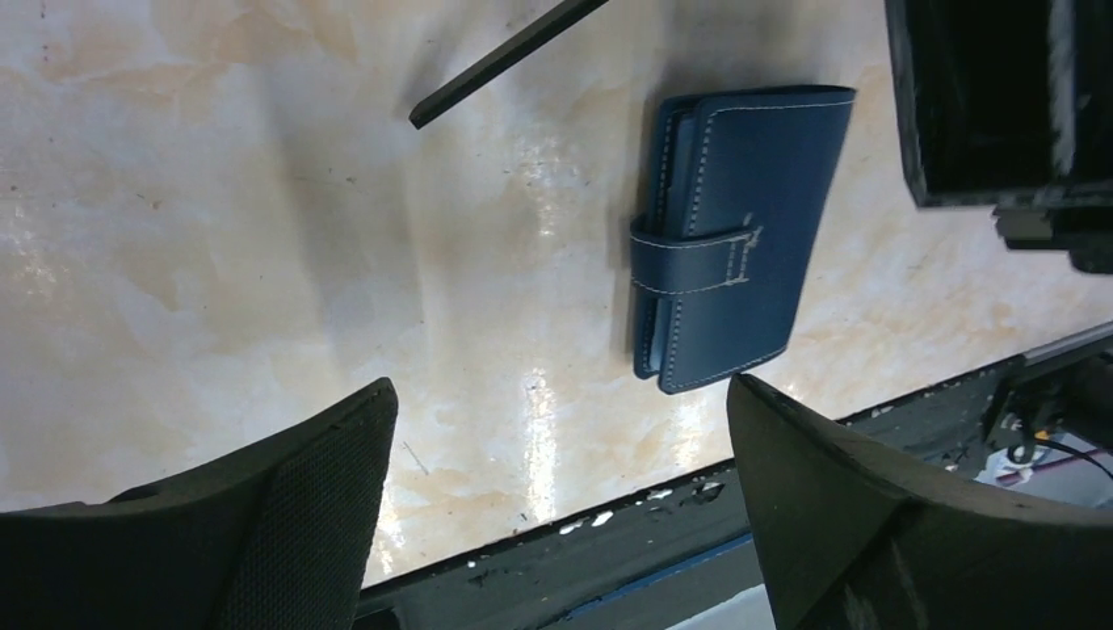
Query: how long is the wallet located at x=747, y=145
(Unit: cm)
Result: 10.7 cm
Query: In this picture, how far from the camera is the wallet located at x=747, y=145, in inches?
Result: 6.8 in
